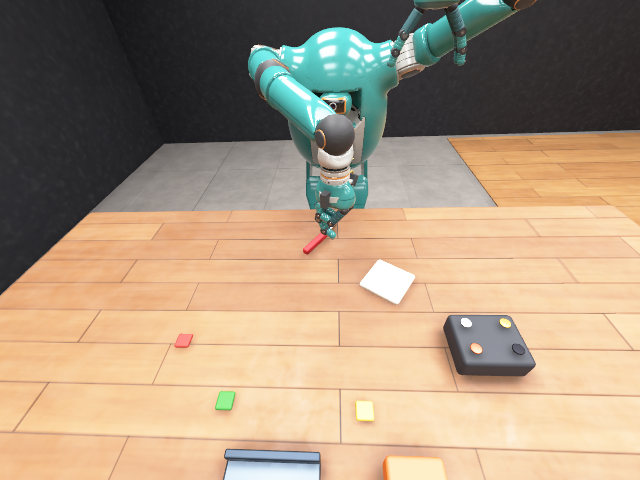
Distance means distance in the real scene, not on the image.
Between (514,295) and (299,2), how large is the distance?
9.743 feet

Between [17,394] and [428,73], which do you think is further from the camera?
[428,73]

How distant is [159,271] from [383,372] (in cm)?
60.0

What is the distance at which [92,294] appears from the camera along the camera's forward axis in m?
0.681

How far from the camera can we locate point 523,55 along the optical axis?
8.786 feet

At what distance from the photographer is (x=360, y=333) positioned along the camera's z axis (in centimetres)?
57.3

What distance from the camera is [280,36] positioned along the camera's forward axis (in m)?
2.650

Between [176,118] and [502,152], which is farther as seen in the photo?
[176,118]

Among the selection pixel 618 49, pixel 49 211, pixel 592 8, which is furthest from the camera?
pixel 618 49

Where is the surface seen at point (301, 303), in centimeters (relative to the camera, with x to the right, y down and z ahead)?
(-4.2, 14.4, 63.4)

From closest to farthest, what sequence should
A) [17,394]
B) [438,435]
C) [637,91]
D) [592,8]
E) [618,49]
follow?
[438,435]
[17,394]
[592,8]
[618,49]
[637,91]

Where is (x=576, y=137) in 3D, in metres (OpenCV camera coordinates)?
(2.757, -1.102, 2.997)

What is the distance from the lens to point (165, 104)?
10.186 feet

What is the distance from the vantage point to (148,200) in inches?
97.41

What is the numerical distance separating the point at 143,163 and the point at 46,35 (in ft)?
3.940

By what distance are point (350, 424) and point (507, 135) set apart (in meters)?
3.702

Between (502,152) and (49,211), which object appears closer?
(49,211)

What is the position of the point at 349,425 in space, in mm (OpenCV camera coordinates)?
(48, 302, 454)

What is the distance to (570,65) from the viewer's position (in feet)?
8.917

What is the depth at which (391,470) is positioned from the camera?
375mm

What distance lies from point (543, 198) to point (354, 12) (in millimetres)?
2276

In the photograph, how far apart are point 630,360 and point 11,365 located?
46.60 inches

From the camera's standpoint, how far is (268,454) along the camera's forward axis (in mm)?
401
